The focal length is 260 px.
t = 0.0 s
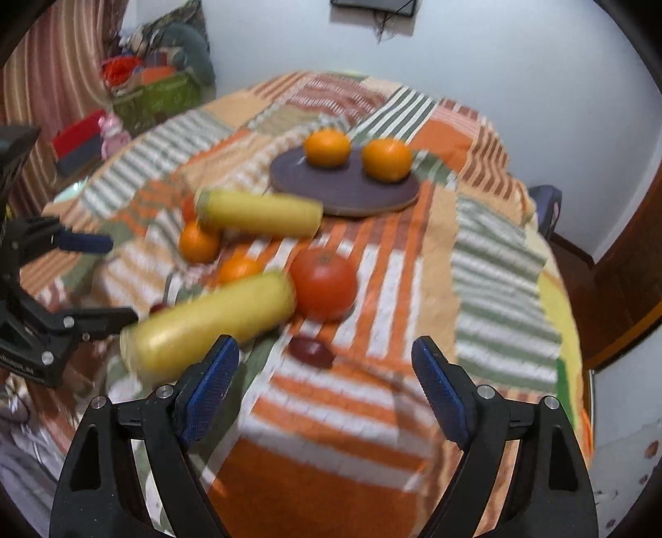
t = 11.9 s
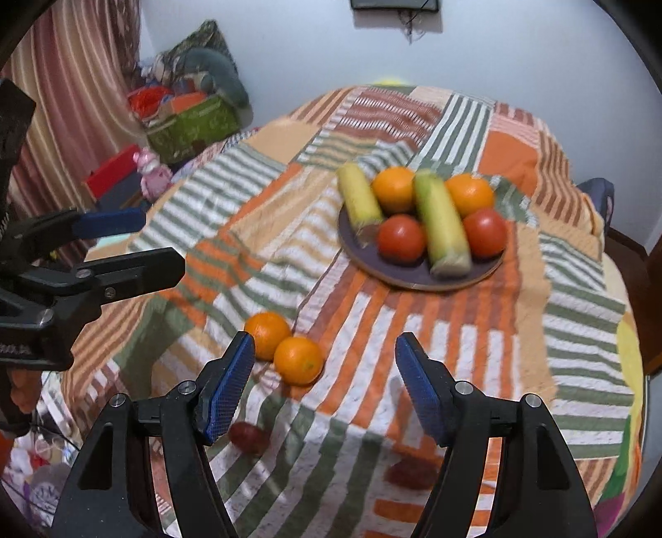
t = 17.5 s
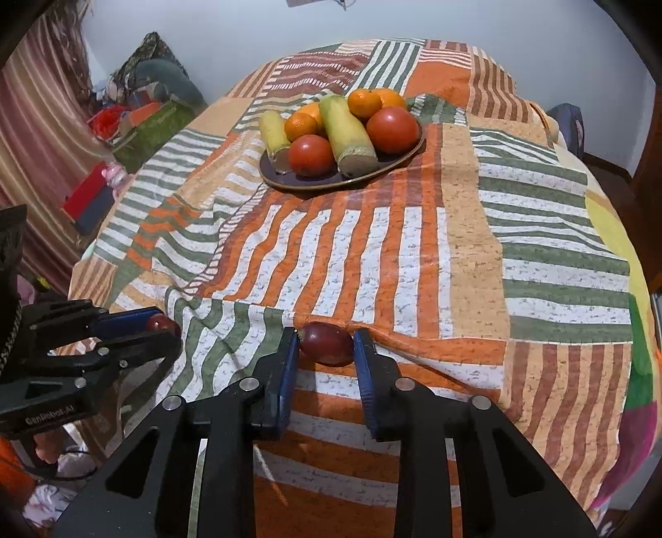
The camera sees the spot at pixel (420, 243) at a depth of 16 cm.
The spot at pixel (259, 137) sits 31 cm from the camera.
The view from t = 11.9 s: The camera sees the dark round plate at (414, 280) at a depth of 21 cm.
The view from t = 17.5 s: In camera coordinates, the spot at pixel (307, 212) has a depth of 22 cm.
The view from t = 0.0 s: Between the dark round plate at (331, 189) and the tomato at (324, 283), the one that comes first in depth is the tomato.
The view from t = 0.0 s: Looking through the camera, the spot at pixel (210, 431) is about 10 cm away.
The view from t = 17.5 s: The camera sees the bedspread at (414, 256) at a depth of 15 cm.
